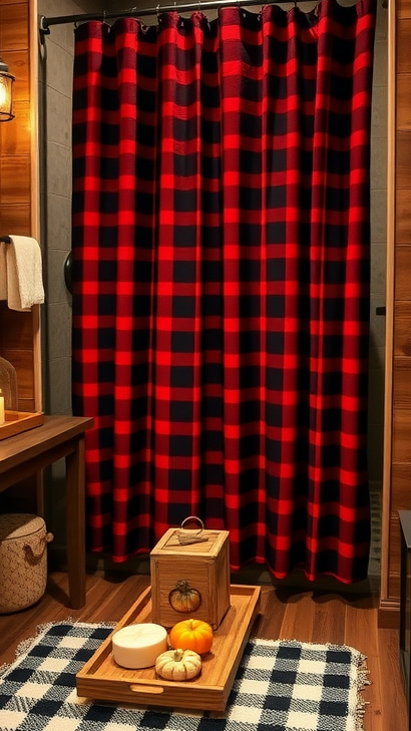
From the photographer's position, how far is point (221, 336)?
279cm

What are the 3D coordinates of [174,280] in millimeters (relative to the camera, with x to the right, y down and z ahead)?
(-107, -298, 2729)

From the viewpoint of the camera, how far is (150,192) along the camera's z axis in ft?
9.18

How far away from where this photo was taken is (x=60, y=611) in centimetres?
258

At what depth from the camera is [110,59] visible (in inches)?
109

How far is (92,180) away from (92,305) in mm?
439

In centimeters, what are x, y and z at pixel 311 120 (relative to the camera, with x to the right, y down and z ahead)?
(36, -83, 263)

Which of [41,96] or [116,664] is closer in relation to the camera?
[116,664]

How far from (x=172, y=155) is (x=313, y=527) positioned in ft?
4.45

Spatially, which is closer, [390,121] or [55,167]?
[390,121]

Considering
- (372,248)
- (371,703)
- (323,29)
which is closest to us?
(371,703)

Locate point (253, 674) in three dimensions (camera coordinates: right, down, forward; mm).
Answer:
(130, 845, 2161)

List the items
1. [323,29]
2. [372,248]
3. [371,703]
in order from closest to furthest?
1. [371,703]
2. [323,29]
3. [372,248]

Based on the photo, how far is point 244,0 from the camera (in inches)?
101

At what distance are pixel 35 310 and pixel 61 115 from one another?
818mm

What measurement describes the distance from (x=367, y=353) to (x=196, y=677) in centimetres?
117

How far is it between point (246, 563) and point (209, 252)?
43.7 inches

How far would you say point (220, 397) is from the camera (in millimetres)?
2802

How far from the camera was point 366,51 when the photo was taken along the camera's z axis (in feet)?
8.27

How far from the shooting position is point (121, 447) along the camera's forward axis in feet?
9.20

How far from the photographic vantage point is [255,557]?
2.82 metres

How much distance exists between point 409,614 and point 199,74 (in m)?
1.85

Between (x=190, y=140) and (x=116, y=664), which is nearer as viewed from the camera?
(x=116, y=664)
